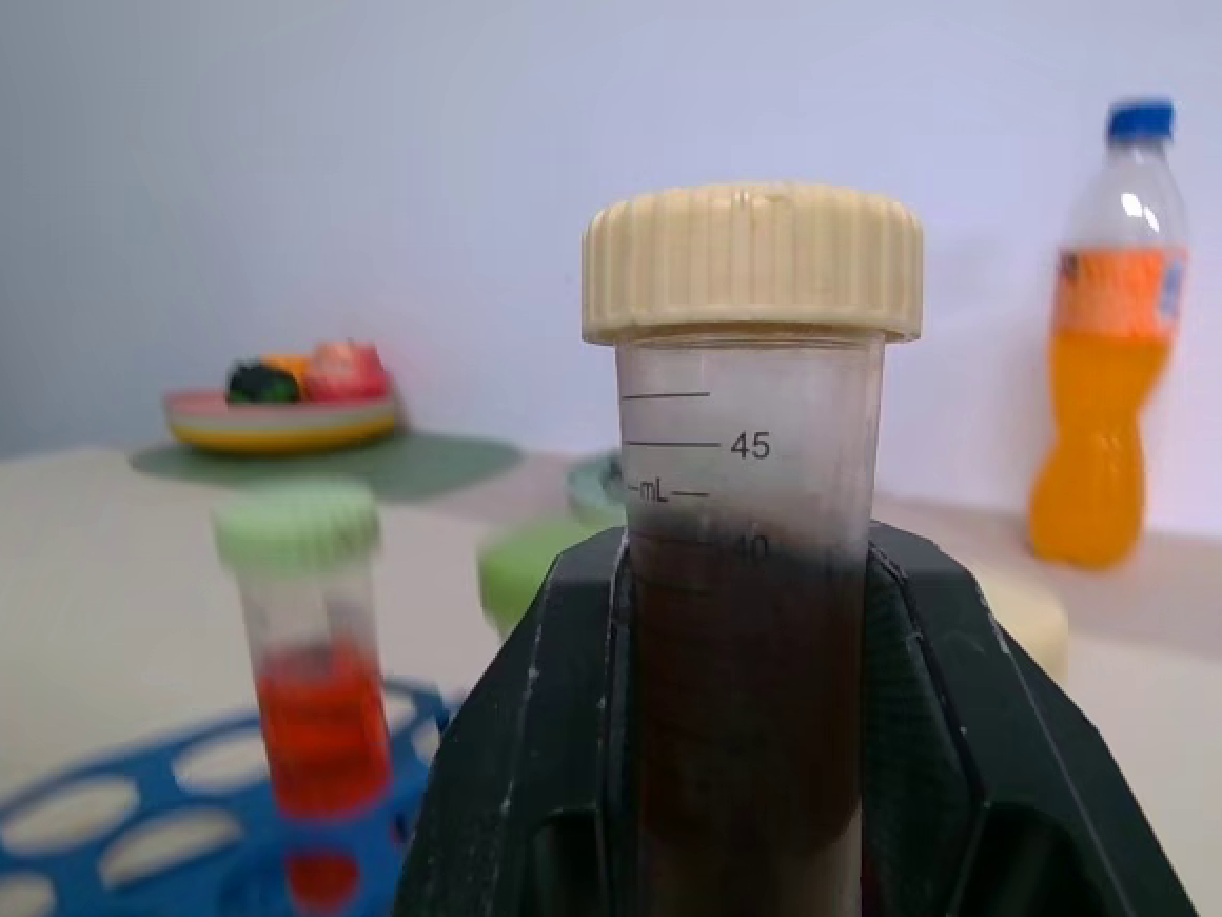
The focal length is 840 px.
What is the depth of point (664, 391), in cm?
7.7
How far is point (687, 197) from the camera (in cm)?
7.1
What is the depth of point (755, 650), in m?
0.08
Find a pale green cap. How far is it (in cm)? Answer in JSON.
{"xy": [291, 528], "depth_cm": 17.3}
